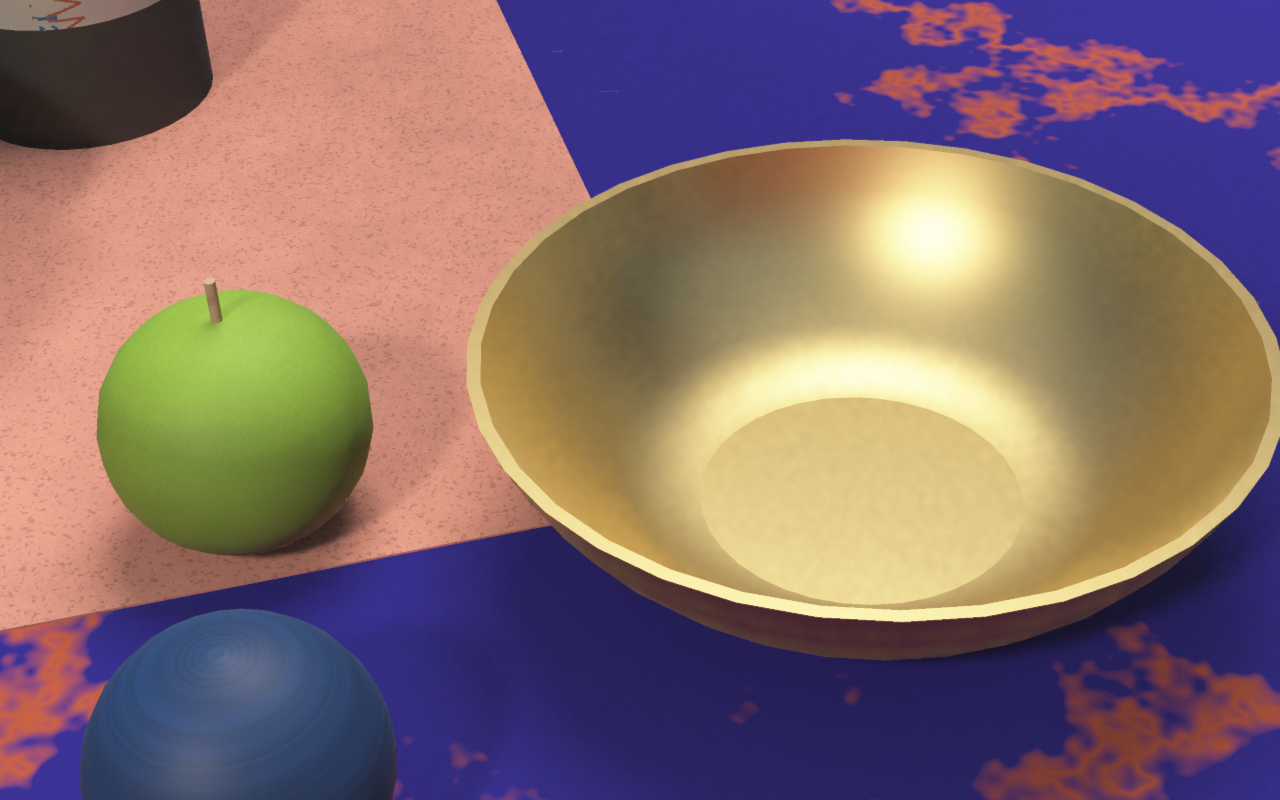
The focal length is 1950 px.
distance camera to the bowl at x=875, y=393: 0.480 m
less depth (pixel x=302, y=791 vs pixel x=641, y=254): Pixel x=302, y=791
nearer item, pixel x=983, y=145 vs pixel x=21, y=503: Pixel x=21, y=503
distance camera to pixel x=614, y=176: 0.575 m
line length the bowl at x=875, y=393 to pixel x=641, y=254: 0.067 m
